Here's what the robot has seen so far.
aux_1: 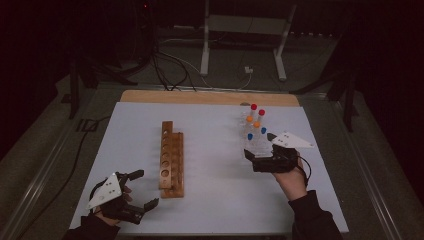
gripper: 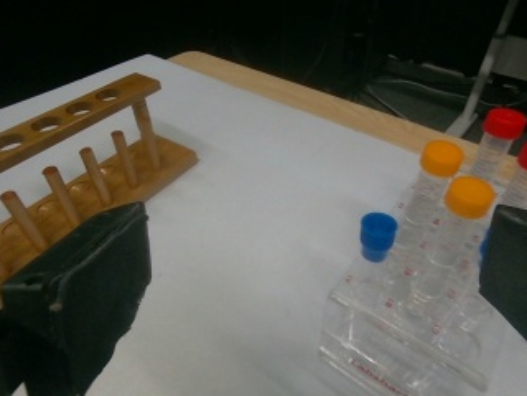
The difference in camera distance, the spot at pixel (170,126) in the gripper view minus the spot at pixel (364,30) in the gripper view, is -111.6 centimeters.
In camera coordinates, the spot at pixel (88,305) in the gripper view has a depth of 6.4 centimeters.
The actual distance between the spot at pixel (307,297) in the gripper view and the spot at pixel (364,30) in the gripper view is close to 158.7 centimeters.
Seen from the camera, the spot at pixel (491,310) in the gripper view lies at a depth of 17.7 centimeters.
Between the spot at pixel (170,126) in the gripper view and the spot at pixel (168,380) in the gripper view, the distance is 30.4 centimeters.
